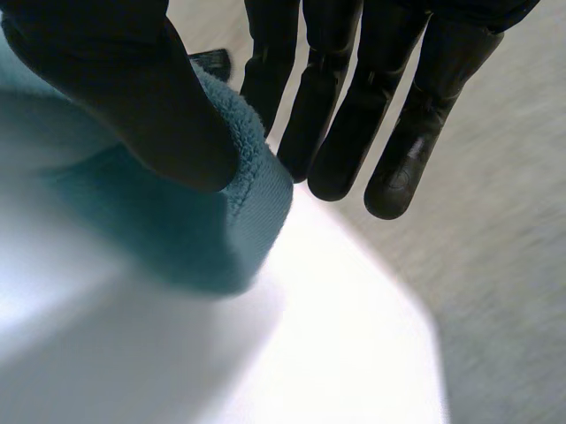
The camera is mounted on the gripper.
point 485,157 distance to camera	547 mm.
point 532,200 or point 354,329 in front	Point 354,329.
point 233,373 distance from lens	219 mm.
lens-to-point 462,395 distance	631 mm.
